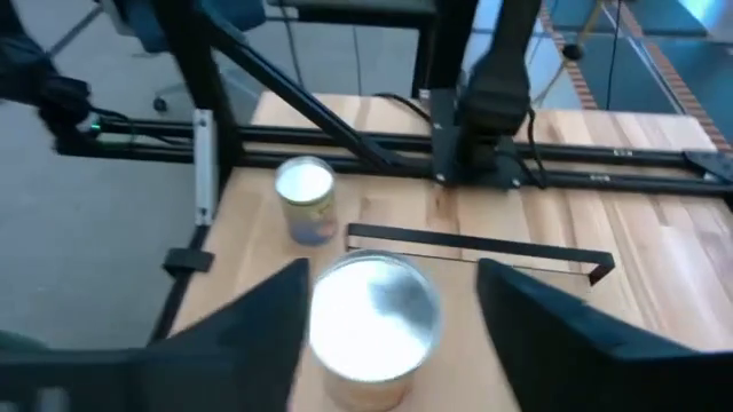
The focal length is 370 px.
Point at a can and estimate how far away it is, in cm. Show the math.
Location: (304, 175)
Edge pixels: (304, 156), (307, 244)
Span in pixels = sqrt((307 - 304)**2 + (244 - 156)**2) = 88 px
Real span ~ 11.2 cm
Depth = focal length * real span / span in pixels = 370 * 11.2 / 88 = 47.1 cm
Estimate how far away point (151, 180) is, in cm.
161.7
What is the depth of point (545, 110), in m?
0.658
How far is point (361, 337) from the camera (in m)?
0.183
